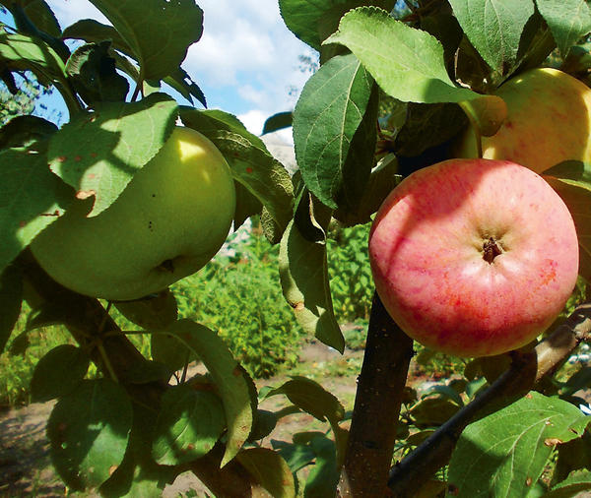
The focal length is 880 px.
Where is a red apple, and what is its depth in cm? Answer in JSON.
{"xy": [474, 255], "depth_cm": 32.5}
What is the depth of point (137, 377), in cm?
41.7
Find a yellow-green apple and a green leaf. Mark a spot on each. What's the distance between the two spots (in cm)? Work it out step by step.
Yellow-green apple: at (145, 225), depth ~ 34.9 cm
Green leaf: at (399, 56), depth ~ 31.4 cm
Difference across the image ~ 11.4 cm
Depth difference = 34.9 - 31.4 = 3.5 cm
Straight-line distance = sqrt(difference across the image**2 + depth difference**2) = sqrt(11.4**2 + 3.5**2) = 11.9 cm
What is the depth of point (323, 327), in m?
0.38
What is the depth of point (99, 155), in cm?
31.8
